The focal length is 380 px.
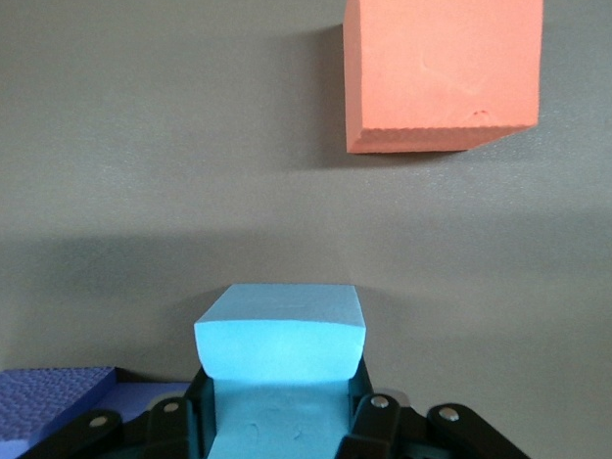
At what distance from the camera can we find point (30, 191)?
0.618 feet

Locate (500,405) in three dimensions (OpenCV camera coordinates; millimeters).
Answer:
(100, 90, 191)

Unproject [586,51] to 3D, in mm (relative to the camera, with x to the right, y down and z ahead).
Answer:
(134, -85, 178)

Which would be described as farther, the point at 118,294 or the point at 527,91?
the point at 118,294

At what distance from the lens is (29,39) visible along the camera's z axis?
0.184 meters

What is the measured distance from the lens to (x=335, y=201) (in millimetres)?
185

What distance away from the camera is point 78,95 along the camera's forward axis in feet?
0.606

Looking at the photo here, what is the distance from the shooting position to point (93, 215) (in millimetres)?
188

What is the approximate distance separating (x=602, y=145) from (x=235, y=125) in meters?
0.178

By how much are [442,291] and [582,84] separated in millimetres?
120

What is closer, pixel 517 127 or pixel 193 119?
pixel 517 127

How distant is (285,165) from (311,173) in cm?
1.3

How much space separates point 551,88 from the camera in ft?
0.590

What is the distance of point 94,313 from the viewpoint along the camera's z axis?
0.192m

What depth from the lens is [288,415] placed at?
0.134 m

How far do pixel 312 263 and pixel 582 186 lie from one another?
0.137 metres

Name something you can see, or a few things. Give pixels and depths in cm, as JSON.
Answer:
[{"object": "light blue block", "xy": [280, 338], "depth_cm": 13.2}]
